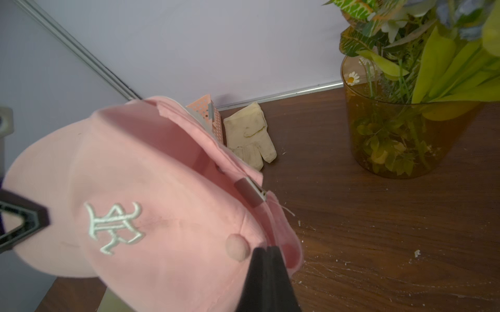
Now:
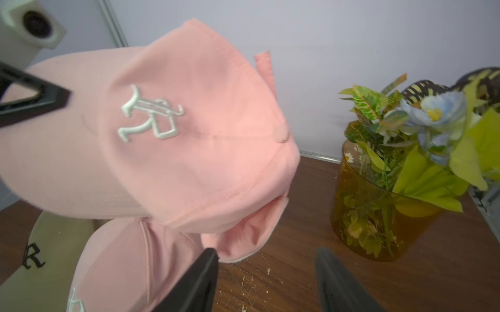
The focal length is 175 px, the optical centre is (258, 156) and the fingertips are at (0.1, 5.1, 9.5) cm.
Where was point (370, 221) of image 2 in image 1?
[396, 139]
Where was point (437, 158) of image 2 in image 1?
[470, 32]
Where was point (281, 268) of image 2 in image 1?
[310, 217]
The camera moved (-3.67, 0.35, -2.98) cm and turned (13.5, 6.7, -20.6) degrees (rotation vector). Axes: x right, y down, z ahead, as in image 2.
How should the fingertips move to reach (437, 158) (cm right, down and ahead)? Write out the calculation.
In image 1: (470, 32)
Lens distortion: small
Without the rotation = (470, 32) rotated by (-13.5, -6.7, 20.6) degrees = (430, 156)
Parallax in x = 430 − 437 = -7 px, too small to triangulate
Depth ≈ 18.4 cm
Right of the camera = (x − centre x) × depth / focal length = (437 − 258) × 18.4 / 175 = 18.8 cm
Down from the camera = (y − centre y) × depth / focal length = (158 − 156) × 18.4 / 175 = 0.2 cm
From the fingertips = (right, down, depth) − fingertips = (18.8, 0.2, 18.4) − (0.1, 5.1, 9.5) = (18.7, -4.9, 8.9) cm
Between the fingers? no
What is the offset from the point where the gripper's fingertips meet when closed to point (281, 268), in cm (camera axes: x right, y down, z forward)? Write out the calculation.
In image 1: (310, 217)
Lens distortion: small, but non-square pixels can throw off triangulation
Depth ≈ 32.0 cm
Right of the camera ≈ 4.1 cm
Down from the camera ≈ 19.1 cm
From the fingertips = (right, down, depth) − fingertips = (4.1, 19.1, 32.0) − (0.1, 5.1, 9.5) = (4.0, 14.0, 22.5) cm
Between the fingers? no
